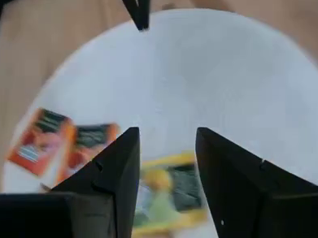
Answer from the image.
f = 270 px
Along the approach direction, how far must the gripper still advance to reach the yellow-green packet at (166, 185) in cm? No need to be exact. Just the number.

10

